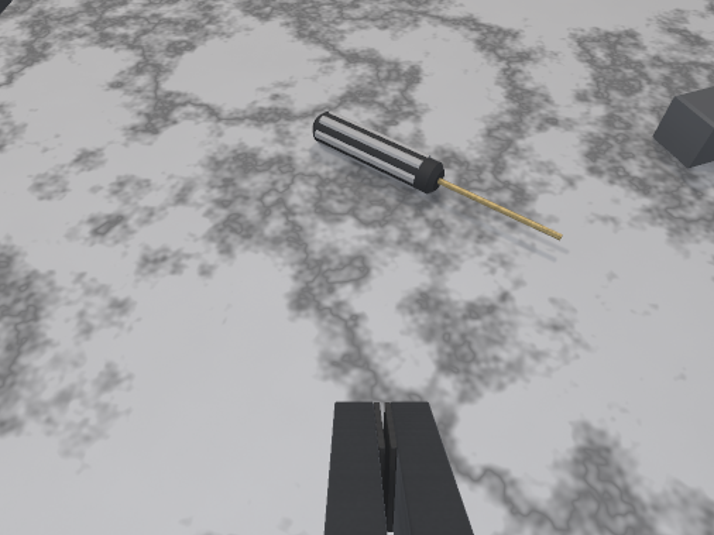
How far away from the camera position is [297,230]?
0.912ft

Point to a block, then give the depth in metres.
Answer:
(704, 126), 0.293 metres

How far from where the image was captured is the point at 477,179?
0.303 metres

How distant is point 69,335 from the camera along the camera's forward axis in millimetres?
237

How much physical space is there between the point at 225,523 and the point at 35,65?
1.096 ft

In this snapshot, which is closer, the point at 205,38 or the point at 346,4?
the point at 205,38

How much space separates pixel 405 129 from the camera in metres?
0.330

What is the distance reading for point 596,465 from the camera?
0.207 m

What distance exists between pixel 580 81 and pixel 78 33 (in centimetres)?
35.3

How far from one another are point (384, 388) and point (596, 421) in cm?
8.4

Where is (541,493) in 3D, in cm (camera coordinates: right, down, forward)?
(6.7, 8.2, 20.0)

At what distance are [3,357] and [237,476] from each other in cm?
11.7

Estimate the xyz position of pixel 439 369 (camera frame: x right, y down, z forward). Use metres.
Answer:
(0.035, 0.043, 0.231)

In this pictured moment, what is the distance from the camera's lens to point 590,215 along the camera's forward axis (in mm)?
288

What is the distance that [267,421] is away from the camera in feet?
0.705

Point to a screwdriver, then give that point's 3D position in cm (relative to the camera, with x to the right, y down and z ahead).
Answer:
(397, 161), at (2.1, -5.5, 28.8)

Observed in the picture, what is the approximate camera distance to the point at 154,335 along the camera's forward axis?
0.238m

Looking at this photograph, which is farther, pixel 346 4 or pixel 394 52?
pixel 346 4
